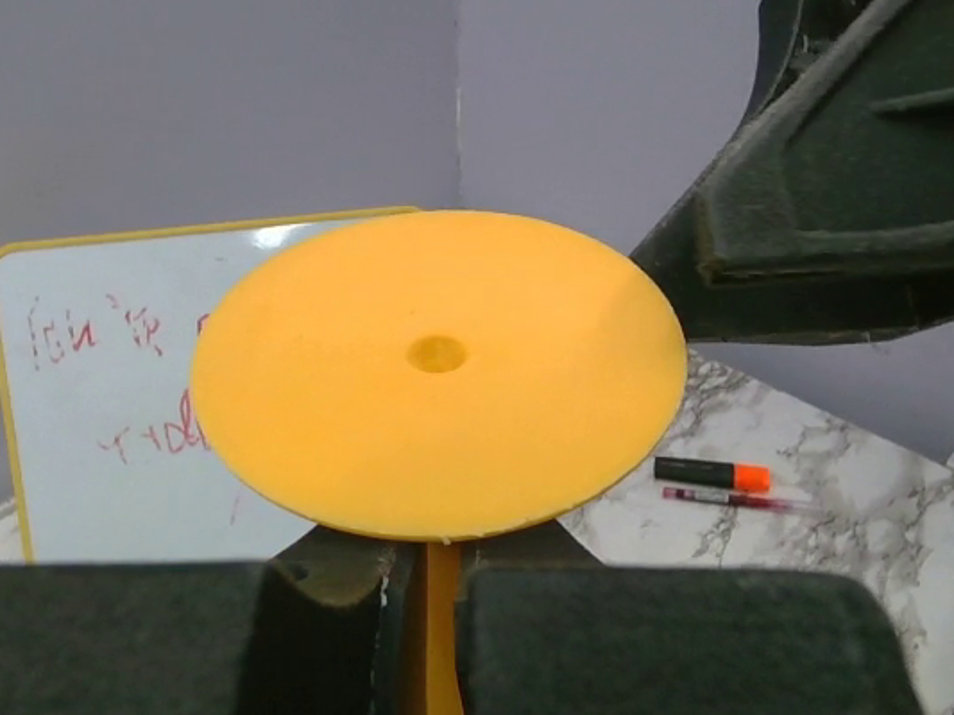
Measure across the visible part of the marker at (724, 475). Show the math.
Actual span ≈ 10.8 cm
Endpoints: (653, 469), (770, 480)
Span in the image = √((770 − 653)² + (480 − 469)²) = 118 px
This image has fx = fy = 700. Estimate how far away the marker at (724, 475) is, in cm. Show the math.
Depth = focal length × actual span ÷ span in the image = 700 × 10.8 ÷ 118 = 64.1 cm
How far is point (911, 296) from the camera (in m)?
0.158
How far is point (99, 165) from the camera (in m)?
0.584
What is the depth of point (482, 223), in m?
0.133
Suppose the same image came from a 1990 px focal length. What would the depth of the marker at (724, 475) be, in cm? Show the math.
Depth = focal length × actual span ÷ span in the image = 1990 × 10.8 ÷ 118 = 182.1 cm
